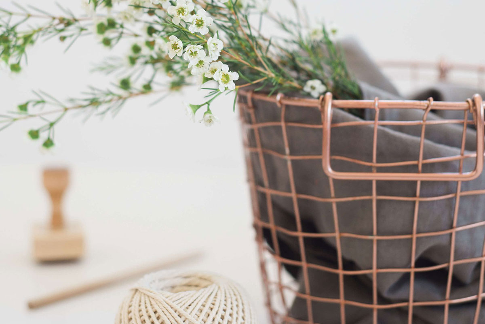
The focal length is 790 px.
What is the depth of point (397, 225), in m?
0.478
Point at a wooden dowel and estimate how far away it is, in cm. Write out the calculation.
Pixel: (107, 280)
Edges: (28, 305), (200, 253)
Size in pixels = sqrt((200 - 28)^2 + (305 - 253)^2) = 180 px
True size ≈ 13.9 cm
Depth = focal length * true size / size in pixels = 790 * 13.9 / 180 = 61.0 cm
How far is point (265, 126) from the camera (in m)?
0.513
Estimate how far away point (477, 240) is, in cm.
48.6
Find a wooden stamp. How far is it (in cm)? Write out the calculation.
Pixel: (56, 229)
Edges: (55, 168), (57, 260)
Size in pixels = sqrt((57 - 55)^2 + (260 - 168)^2) = 92 px
True size ≈ 7.5 cm
Depth = focal length * true size / size in pixels = 790 * 7.5 / 92 = 64.4 cm
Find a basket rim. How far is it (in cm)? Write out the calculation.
Pixel: (354, 103)
Edges: (237, 95), (480, 97)
Size in pixels = sqrt((480 - 237)^2 + (97 - 95)^2) = 243 px
True size ≈ 13.9 cm
Depth = focal length * true size / size in pixels = 790 * 13.9 / 243 = 45.2 cm
